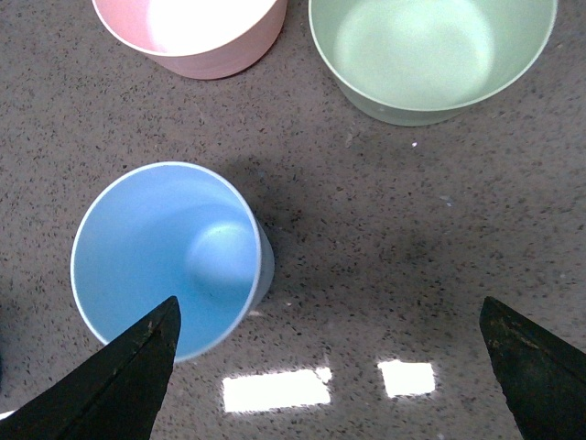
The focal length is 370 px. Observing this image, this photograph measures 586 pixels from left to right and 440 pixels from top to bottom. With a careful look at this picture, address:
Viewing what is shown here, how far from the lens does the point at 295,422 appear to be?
198mm

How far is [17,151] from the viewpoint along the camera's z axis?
25.0 cm

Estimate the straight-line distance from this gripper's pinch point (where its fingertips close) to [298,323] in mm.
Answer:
111

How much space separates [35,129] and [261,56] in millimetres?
165

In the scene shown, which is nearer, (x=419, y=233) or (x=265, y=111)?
(x=419, y=233)

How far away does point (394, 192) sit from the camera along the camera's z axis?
0.691ft

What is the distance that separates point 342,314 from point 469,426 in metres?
0.09

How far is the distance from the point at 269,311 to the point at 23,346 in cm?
15.9

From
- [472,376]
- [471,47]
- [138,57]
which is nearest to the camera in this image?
[472,376]

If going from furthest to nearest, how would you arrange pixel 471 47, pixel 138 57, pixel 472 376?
pixel 138 57
pixel 471 47
pixel 472 376

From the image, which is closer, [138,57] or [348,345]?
[348,345]

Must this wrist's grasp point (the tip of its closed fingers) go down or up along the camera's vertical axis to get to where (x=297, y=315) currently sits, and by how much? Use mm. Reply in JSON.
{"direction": "down", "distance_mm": 29}

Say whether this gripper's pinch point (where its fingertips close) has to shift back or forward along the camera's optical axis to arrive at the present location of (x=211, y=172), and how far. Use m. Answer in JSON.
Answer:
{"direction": "forward", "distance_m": 0.038}

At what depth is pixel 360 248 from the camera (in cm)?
20.8

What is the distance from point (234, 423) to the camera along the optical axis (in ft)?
0.66

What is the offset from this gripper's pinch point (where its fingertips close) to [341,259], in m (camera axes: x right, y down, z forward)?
(0.019, -0.002, 0.108)

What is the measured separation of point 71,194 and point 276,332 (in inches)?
6.36

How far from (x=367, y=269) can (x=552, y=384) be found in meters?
0.13

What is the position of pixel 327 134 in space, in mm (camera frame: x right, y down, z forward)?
(20, -55, 221)

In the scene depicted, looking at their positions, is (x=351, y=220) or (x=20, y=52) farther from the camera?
(x=20, y=52)

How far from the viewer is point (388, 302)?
0.661ft

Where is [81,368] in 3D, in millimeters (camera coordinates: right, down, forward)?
(-41, 28, 70)

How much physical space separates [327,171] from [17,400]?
23.4cm

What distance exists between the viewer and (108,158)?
0.784 ft

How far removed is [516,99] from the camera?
21.0 centimetres

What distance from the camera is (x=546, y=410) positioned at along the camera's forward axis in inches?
3.05

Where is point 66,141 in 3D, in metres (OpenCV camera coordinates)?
(-0.154, -0.056, 0.246)
